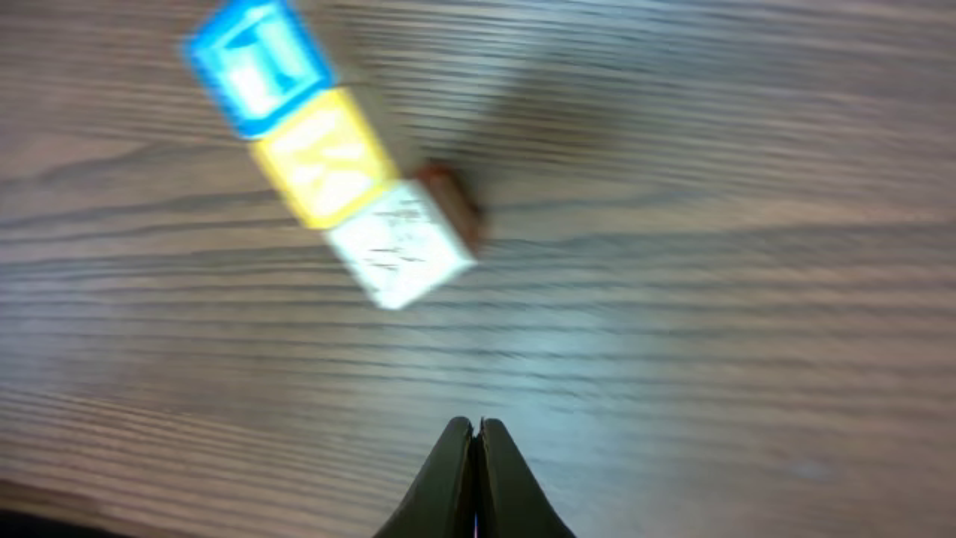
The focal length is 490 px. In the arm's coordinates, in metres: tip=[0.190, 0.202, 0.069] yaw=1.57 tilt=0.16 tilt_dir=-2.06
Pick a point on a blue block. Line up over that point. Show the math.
Blue block: at (257, 60)
Where the gripper would land: (506, 288)
Error right in the image ≈ -0.064 m
Error up in the image ≈ 0.073 m
Image right, in the arm's axes = (cos(yaw), sin(yaw)) = (cos(1.57), sin(1.57)) = (0.001, 1.000)
Image up, in the arm's axes = (-sin(yaw), cos(yaw)) = (-1.000, 0.001)
Move = error right × image right + error up × image up = -0.064 × (0.001, 1.000) + 0.073 × (-1.000, 0.001) = (-0.073, -0.064) m
Target = tip + move = (0.190, 0.202) + (-0.073, -0.064) = (0.117, 0.138) m
Distance to move = √((-0.073)² + (-0.064)²) = 0.097 m
Already lined up (within 0.02 m)? 0.097 ≥ 0.02, so no
